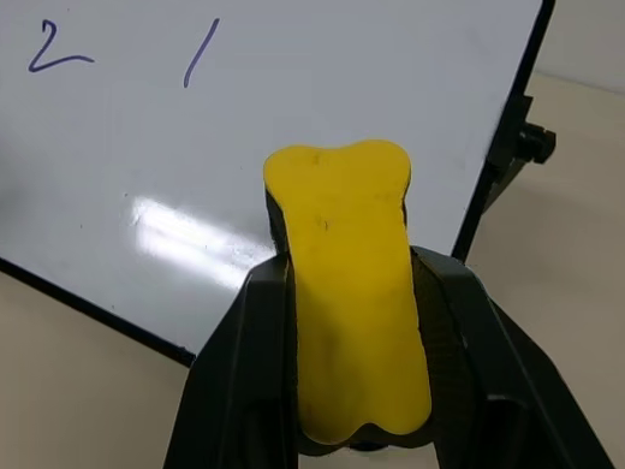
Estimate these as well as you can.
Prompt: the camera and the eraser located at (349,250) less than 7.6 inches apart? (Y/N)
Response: Y

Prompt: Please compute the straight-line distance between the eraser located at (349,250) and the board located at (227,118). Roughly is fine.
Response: 5 inches

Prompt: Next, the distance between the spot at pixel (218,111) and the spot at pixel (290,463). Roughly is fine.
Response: 6 inches

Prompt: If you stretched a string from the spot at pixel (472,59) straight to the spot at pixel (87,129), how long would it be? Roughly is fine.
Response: 7 inches

